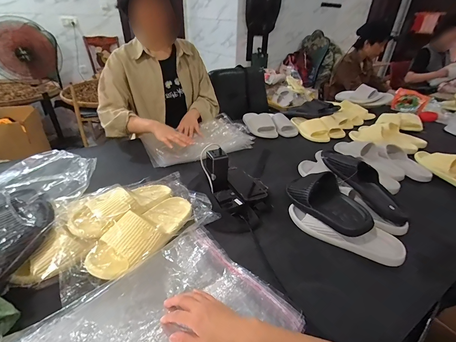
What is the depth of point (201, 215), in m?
0.526
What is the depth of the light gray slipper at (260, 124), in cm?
112.6
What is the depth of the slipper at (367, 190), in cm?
66.2
